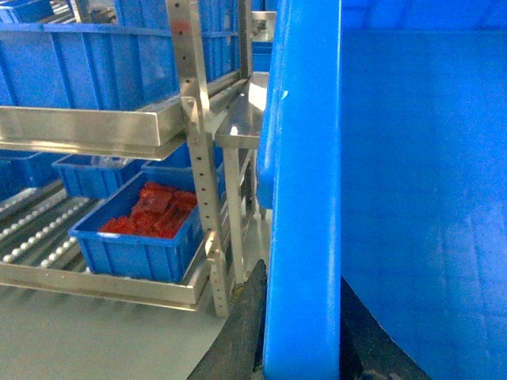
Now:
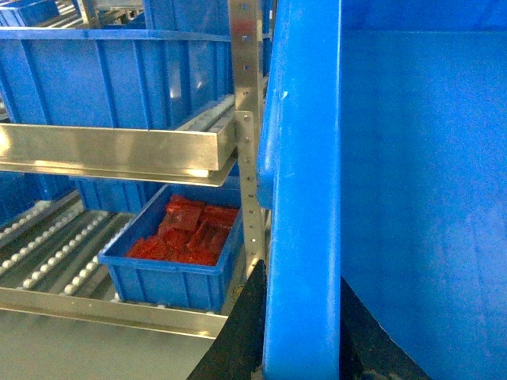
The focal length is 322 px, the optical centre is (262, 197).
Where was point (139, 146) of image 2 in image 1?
[92, 125]
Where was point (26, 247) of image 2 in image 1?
[9, 228]
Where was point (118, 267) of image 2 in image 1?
[87, 241]
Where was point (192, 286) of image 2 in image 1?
[153, 257]
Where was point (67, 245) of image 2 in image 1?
[48, 226]
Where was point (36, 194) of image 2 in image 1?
[22, 181]
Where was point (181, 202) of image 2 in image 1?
[154, 188]
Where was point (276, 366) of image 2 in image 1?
on the gripper
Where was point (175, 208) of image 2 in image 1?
[148, 193]
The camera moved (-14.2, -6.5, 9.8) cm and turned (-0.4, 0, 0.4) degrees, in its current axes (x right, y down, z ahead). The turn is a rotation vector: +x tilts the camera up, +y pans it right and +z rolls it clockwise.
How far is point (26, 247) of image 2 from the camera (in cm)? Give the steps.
In image 1: (9, 228)
Lens distortion: small
With the camera's turn undone = (9, 228) rotated by (0.4, 0, -0.4) degrees = (9, 227)
Disparity in y = 227 − 247 = -20 px
Pixels from centre = 227 − 197 = 30 px
Depth = (focal length × move down − pixels from centre × move ahead) ÷ disparity = (322 × (-6.5) − 30 × 9.8) ÷ (-20) = (-2093 − 294) ÷ (-20) = -2387 ÷ (-20) = 119.3 cm
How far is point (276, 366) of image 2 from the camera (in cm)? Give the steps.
In image 1: it moves with the camera, so can't triangulate
Depth ≈ 6.1 cm
